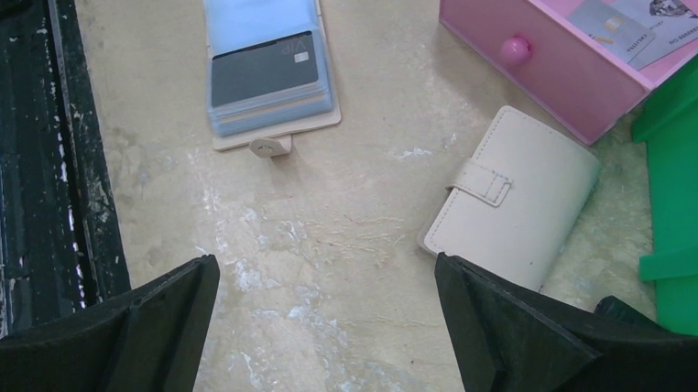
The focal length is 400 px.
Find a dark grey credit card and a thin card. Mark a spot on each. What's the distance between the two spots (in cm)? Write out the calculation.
Dark grey credit card: at (269, 67), depth ≈ 31.0 cm
Thin card: at (598, 20), depth ≈ 28.9 cm
Offset in the image plane ≈ 24.7 cm
Depth offset = 31.0 − 28.9 = 2.1 cm
Total distance = √(offset in the image plane² + depth offset²) = √(24.7² + 2.1²) = 24.8 cm
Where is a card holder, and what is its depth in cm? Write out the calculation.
Location: (520, 186)
Opposite edges: (456, 171), (569, 233)
Size in the image = √((569 − 456)² + (233 − 171)²) = 129 px
Real size ≈ 7.6 cm
Distance from the camera = focal length × real size ÷ size in the image = 400 × 7.6 ÷ 129 = 23.6 cm
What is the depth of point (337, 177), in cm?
29.4
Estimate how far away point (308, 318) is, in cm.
26.6
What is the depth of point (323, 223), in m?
0.285
